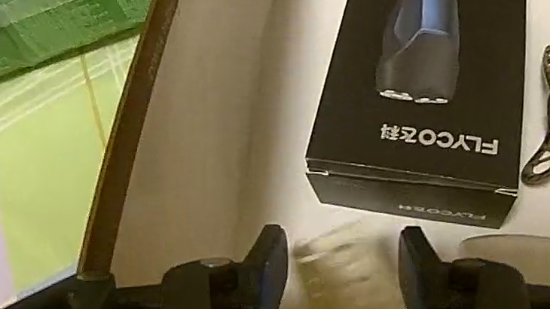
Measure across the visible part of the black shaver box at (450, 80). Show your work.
Real size ≈ 7.6 cm
Opposite edges: (329, 66), (523, 89)
Size in the image = √((523 − 329)² + (89 − 66)²) = 195 px
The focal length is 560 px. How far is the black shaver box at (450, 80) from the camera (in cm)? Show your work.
Distance from the camera = focal length × real size / size in the image = 560 × 7.6 / 195 = 21.8 cm
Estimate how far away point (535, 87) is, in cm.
26.1
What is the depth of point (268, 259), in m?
0.118
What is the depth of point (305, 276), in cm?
22.2
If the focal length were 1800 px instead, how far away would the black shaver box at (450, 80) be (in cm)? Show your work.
Distance from the camera = focal length × real size / size in the image = 1800 × 7.6 / 195 = 70.2 cm
